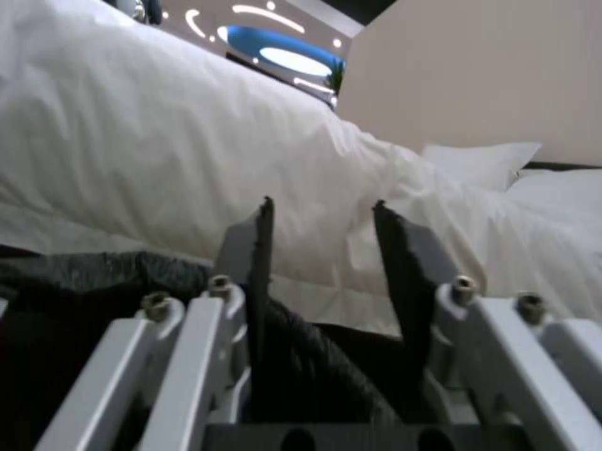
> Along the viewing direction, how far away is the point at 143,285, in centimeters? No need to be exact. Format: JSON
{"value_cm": 18}
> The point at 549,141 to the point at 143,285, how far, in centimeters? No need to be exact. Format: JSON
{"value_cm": 163}
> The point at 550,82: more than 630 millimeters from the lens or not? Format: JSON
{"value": true}
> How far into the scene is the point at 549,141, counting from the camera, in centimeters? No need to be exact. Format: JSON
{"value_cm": 129}
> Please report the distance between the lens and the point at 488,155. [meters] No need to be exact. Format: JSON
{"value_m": 1.36}
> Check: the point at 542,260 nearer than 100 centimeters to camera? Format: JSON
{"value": true}
